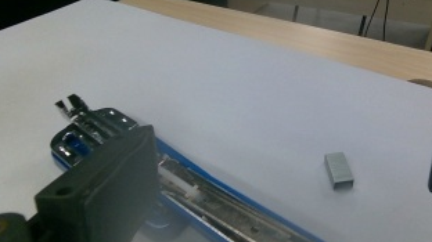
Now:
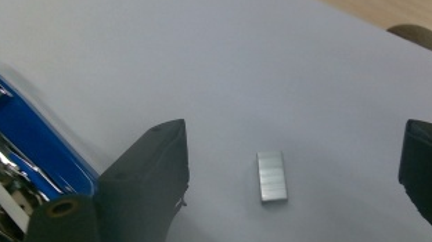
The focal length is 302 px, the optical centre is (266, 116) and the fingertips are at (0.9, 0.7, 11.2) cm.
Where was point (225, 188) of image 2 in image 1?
[303, 180]
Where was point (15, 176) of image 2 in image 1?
[170, 162]
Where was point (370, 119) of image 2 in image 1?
[404, 131]
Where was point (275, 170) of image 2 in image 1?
[340, 162]
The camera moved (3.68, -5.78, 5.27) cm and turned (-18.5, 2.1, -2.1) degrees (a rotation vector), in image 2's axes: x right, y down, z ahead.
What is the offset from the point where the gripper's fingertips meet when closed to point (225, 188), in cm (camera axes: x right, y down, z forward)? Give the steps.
Match in image 1: (303, 180)
Lens distortion: small
Without the rotation = (303, 180) rotated by (18.5, -2.1, 2.1) degrees = (291, 82)
Shift in y = 82 - 188 = -106 px
Pixels from centre = 82 - 116 = -34 px
Depth = (focal length · move down - pixels from centre · move ahead) / shift = (302 · (-5.78) - (-34) · 5.27) / (-106) = (-1745.56 - (-179.18)) / (-106) = -1566.38 / (-106) = 14.8 cm
Right of the camera = (x - centre x) · depth / focal length = (225 - 266) · 14.8 / 302 = -2.0 cm
Down from the camera = (y - centre y) · depth / focal length = (188 - 116) · 14.8 / 302 = 3.5 cm
From the fingertips = (right, down, depth) - fingertips = (-2.0, 3.5, 14.8) - (0.9, 0.7, 11.2) = (-2.9, 2.8, 3.6) cm
Would the fingertips close on that exact spot? no
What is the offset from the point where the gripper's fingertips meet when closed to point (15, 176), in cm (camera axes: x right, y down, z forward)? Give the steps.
Match in image 1: (170, 162)
Lens distortion: small
Without the rotation = (170, 162) rotated by (18.5, -2.1, 2.1) degrees = (157, 60)
Shift in x = 157 - 15 = 142 px
Pixels from centre = 157 - 266 = -109 px
Depth = (focal length · move right - pixels from centre · move ahead) / shift = (302 · 3.68 - (-109) · 5.27) / 142 = (1111.36 - (-574.43)) / 142 = 1685.79 / 142 = 11.9 cm
Right of the camera = (x - centre x) · depth / focal length = (15 - 266) · 11.9 / 302 = -9.9 cm
Down from the camera = (y - centre y) · depth / focal length = (176 - 116) · 11.9 / 302 = 2.4 cm
From the fingertips = (right, down, depth) - fingertips = (-9.9, 2.4, 11.9) - (0.9, 0.7, 11.2) = (-10.8, 1.7, 0.7) cm
Would the fingertips close on that exact spot? no
